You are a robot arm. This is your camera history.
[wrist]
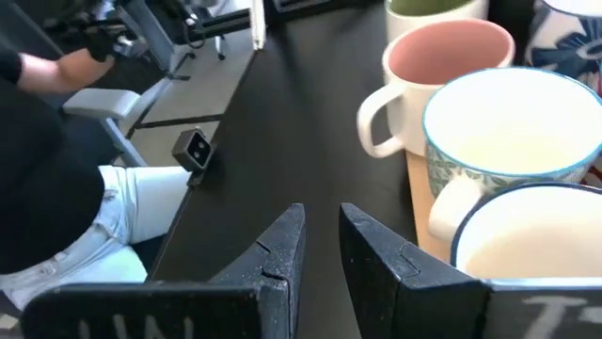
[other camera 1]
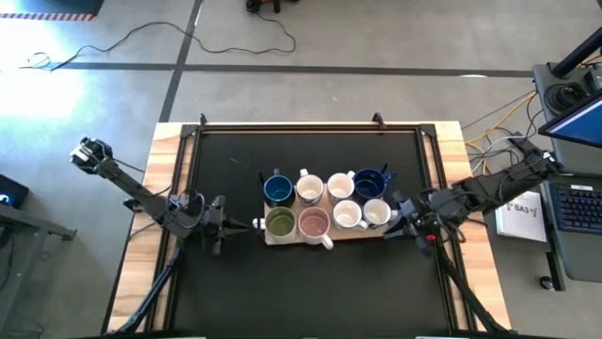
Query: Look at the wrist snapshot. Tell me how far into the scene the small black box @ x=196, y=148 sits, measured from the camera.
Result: 17.1 inches
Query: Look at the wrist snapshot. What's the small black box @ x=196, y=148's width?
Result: 2.1 inches
